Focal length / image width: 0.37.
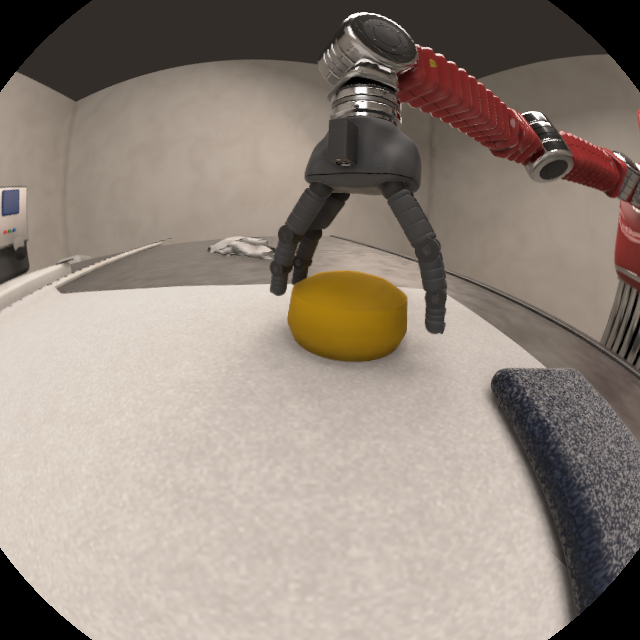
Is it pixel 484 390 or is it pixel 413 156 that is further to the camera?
pixel 484 390

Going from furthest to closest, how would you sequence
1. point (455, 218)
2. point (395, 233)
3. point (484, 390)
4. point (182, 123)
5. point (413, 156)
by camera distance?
point (395, 233), point (455, 218), point (182, 123), point (484, 390), point (413, 156)

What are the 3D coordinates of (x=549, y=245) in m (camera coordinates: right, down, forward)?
(1.981, -0.643, 1.282)

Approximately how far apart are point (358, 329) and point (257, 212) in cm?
252.8

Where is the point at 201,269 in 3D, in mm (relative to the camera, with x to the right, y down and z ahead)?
(-286, -122, 514)

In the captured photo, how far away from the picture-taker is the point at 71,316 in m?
0.240

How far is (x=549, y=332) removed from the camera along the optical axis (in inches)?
10.19

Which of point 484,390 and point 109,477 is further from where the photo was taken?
point 484,390

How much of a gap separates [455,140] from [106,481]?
3.491 meters

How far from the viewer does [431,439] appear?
4.57 inches

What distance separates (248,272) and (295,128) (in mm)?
2513

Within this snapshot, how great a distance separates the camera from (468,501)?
0.075 metres

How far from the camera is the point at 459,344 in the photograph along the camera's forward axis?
222 mm

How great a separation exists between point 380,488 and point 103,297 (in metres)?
0.525

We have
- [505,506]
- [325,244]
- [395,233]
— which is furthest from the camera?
[395,233]

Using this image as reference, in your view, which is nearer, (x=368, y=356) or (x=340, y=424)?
(x=340, y=424)

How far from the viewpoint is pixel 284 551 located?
2.40 inches

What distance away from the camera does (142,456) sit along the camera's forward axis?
0.089 meters

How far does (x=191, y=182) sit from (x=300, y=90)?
1626 millimetres

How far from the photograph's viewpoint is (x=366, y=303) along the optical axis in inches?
7.02

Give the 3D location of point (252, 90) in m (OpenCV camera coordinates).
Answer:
(-0.744, -2.529, 1.655)

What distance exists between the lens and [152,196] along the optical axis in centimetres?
187.7

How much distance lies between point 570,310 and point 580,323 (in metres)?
0.146
